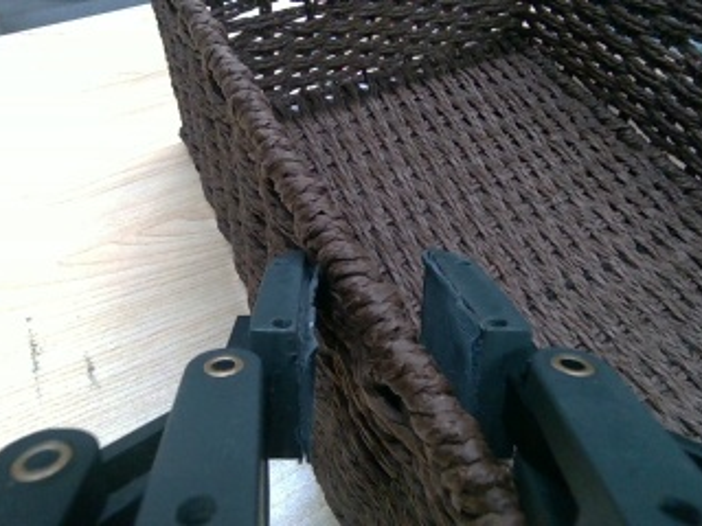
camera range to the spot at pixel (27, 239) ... 23.2cm
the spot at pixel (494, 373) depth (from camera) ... 7.9cm
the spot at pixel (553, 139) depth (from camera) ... 28.9cm
